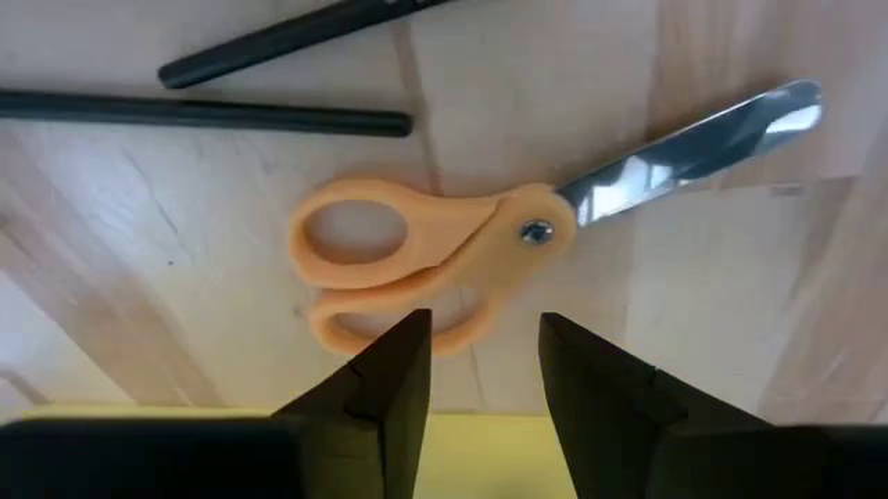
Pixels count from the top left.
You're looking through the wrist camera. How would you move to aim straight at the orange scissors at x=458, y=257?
0.7 centimetres to the left and 1.7 centimetres up
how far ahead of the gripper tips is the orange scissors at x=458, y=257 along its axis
0.5 centimetres
